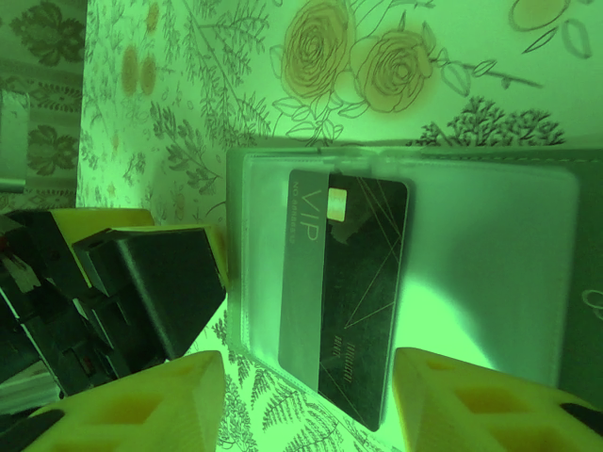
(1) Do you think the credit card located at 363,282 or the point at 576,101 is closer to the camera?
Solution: The point at 576,101.
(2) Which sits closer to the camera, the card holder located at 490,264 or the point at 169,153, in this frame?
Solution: The card holder located at 490,264.
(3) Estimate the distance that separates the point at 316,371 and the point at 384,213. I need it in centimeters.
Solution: Roughly 7.6 cm.
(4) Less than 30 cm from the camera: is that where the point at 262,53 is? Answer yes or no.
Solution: Yes.
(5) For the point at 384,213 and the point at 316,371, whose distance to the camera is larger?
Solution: The point at 316,371.
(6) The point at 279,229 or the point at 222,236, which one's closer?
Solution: The point at 279,229.
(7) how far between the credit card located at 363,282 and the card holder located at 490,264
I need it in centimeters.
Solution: Roughly 4.3 cm.
